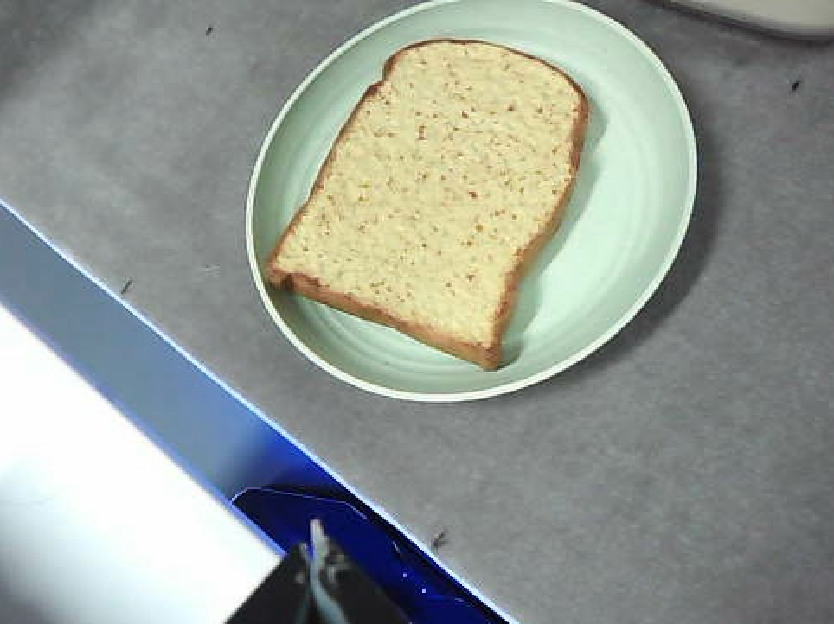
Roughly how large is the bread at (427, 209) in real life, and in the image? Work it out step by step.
True size ≈ 14.4 cm
Edge pixels: (379, 322), (497, 46)
Size in pixels = √((497 - 379)² + (322 - 46)²) = 300 px
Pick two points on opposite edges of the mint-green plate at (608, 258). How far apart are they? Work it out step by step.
True size ≈ 19.7 cm
Edge pixels: (248, 200), (692, 200)
Size in pixels = 692 - 248 = 444 px
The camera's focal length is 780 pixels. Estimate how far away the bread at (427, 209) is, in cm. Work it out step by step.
Depth = focal length · true size / size in pixels = 780 · 14.4 / 300 = 37.4 cm
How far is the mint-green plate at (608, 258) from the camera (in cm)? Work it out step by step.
Depth = focal length · true size / size in pixels = 780 · 19.7 / 444 = 34.6 cm
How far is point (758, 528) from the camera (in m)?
0.299
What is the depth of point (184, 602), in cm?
36.9
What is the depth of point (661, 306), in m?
0.331
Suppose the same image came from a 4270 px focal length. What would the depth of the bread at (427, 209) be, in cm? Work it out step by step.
Depth = focal length · true size / size in pixels = 4270 · 14.4 / 300 = 205.0 cm
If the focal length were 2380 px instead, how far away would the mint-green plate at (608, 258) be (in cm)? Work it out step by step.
Depth = focal length · true size / size in pixels = 2380 · 19.7 / 444 = 105.6 cm
